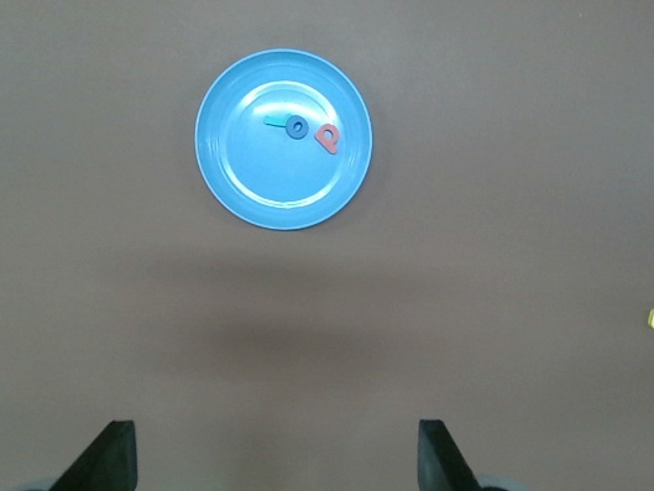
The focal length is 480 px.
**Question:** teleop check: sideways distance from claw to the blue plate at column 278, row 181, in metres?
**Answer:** Left by 0.026 metres.

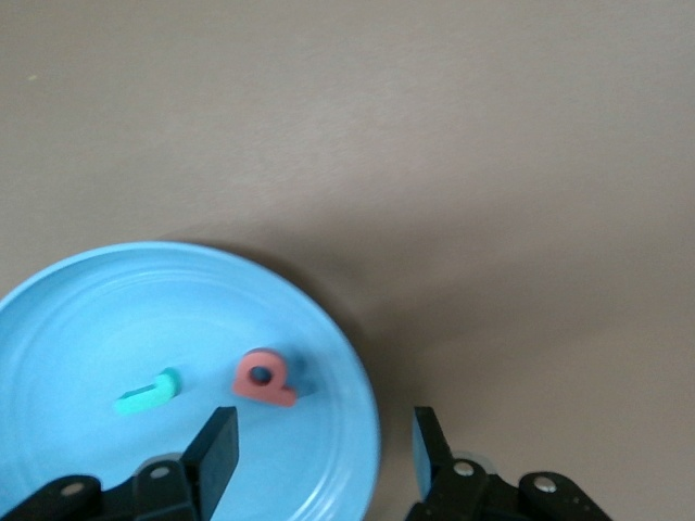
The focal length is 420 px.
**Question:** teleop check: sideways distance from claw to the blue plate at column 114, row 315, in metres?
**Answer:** Left by 0.104 metres.

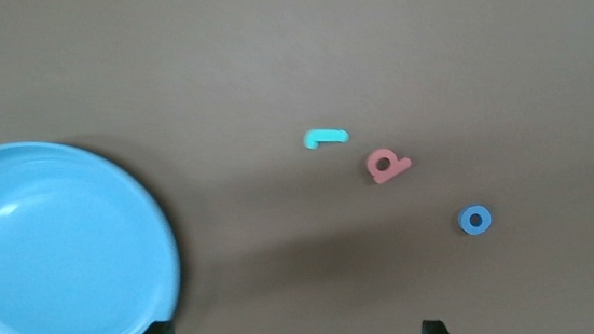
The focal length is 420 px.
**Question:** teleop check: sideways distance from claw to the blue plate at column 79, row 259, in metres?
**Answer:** Left by 0.187 metres.

